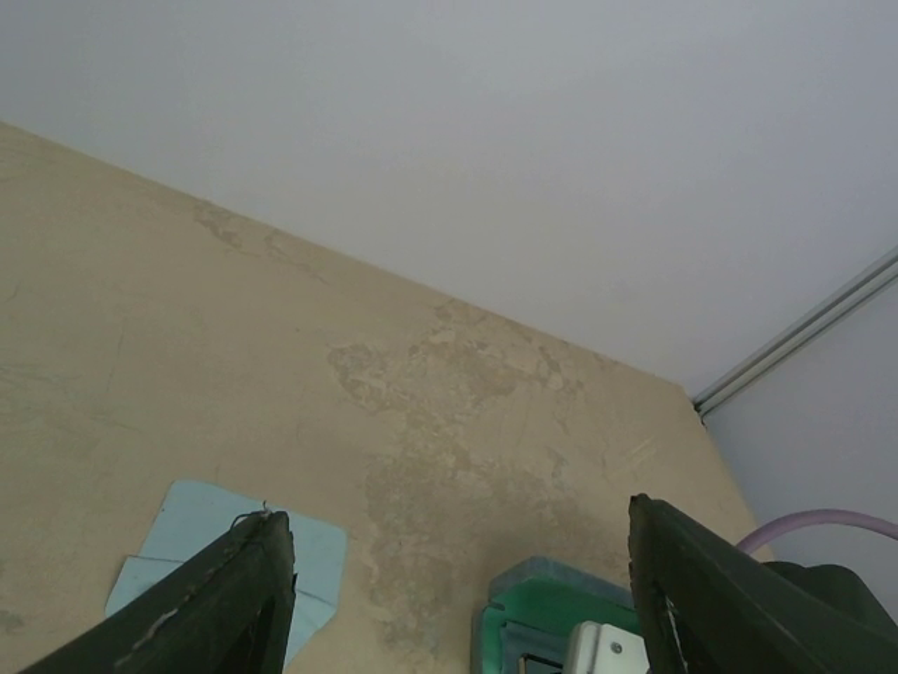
Query: Estimate the straight-line distance from the gripper tips to the light-blue cloth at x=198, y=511. Give it in centimeters. Tell me briefly.
Result: approx 34 centimetres
